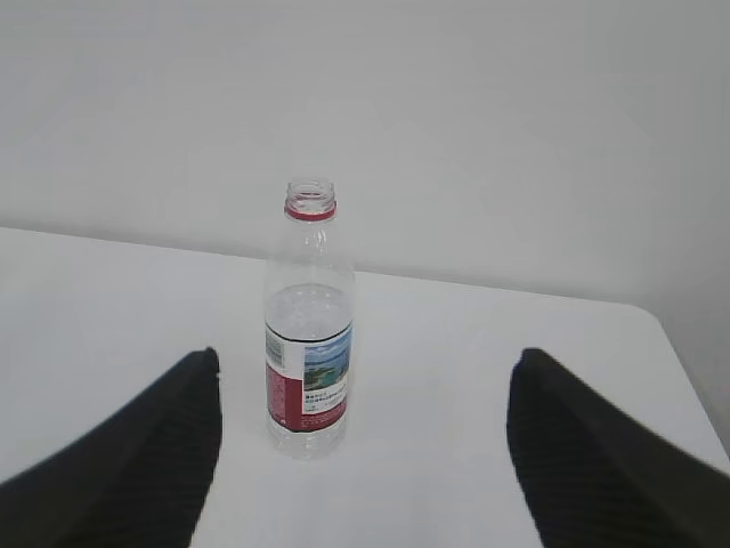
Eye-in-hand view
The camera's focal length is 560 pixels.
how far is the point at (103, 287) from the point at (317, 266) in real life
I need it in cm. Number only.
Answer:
34.0
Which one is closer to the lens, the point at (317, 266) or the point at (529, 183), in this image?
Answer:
point at (317, 266)
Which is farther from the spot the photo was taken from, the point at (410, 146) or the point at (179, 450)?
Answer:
point at (410, 146)
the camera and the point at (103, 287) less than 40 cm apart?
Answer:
no
